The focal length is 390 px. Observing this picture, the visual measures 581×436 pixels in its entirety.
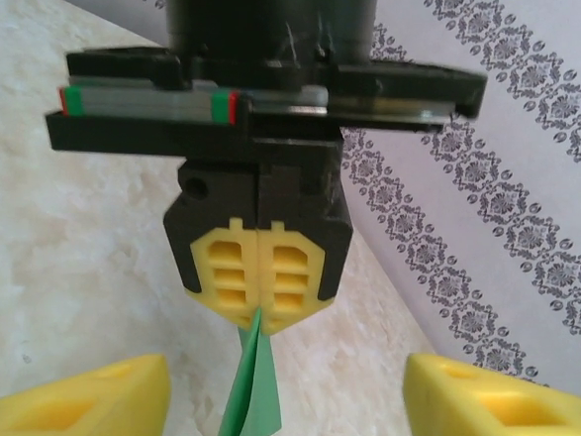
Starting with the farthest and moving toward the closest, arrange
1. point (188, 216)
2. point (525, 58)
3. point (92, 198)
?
point (525, 58) → point (92, 198) → point (188, 216)

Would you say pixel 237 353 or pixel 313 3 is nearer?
pixel 313 3

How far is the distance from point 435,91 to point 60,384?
0.324 ft

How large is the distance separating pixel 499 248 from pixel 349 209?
0.242 meters

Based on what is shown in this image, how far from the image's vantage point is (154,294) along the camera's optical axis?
297mm

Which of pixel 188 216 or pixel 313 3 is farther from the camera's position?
pixel 188 216

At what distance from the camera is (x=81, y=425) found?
60 millimetres

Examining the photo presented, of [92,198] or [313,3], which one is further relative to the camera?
[92,198]

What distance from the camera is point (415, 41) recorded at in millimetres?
632

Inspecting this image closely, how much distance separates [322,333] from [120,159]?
26.9 centimetres

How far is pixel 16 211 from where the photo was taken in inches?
10.16

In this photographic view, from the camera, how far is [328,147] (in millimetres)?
96

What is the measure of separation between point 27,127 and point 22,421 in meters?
0.315

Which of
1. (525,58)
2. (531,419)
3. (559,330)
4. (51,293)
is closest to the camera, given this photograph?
(531,419)

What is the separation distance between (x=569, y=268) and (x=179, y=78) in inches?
22.65

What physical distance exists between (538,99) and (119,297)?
1.866 feet

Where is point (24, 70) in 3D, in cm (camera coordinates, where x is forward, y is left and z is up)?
(34.5, 23.9, 13.2)

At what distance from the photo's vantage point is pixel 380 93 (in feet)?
0.289

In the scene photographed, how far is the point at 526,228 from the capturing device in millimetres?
533

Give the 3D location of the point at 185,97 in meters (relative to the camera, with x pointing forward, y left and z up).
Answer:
(0.087, 0.024, 0.027)

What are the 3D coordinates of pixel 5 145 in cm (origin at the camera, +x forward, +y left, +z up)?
(28.4, 21.2, 5.4)

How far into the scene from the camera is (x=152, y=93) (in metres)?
0.087

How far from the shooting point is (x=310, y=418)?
330 millimetres
